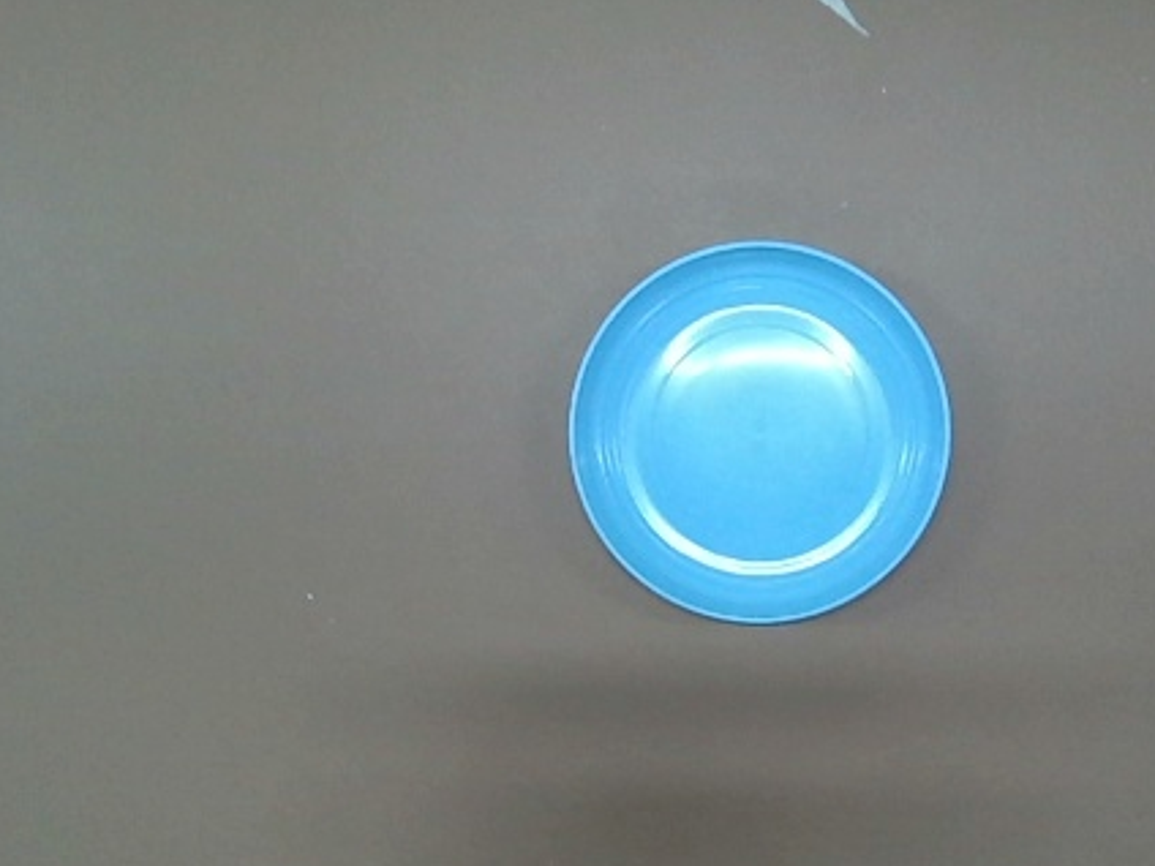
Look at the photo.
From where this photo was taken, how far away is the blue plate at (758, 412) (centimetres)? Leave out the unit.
56.1
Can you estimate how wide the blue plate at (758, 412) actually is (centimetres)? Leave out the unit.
19.8
